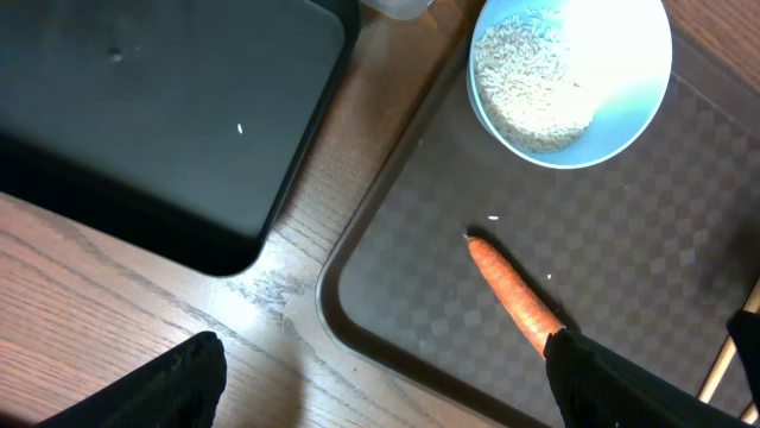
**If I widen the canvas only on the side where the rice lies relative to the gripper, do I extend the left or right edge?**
right

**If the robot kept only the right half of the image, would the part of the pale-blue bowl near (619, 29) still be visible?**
yes

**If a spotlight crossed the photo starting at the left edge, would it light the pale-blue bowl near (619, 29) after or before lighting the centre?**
after

